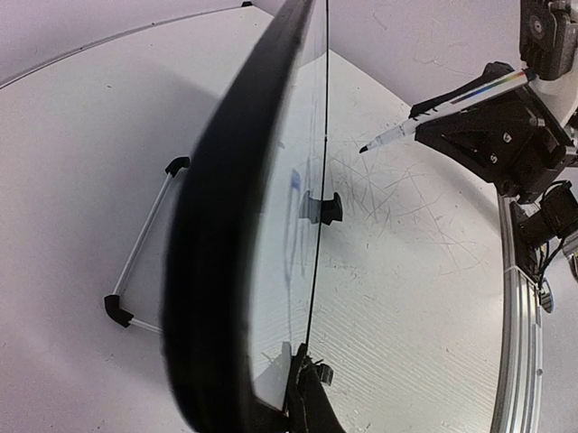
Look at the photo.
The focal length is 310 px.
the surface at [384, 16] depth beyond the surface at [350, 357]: 29.6cm
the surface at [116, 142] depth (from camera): 26.6cm
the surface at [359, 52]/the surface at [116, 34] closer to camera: The surface at [116, 34]
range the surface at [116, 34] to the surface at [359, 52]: 50.1cm
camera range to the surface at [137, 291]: 20.4cm
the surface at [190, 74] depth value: 36.7cm
